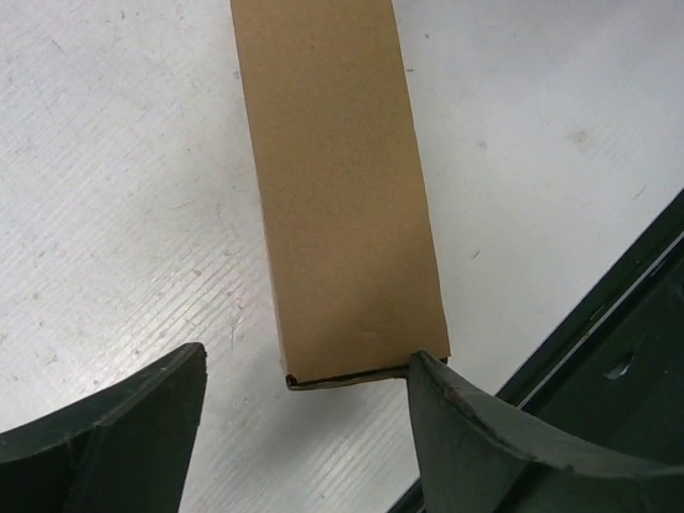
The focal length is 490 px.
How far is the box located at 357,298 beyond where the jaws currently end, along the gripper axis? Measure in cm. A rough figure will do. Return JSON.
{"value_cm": 2}
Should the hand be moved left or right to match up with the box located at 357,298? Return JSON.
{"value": "right"}
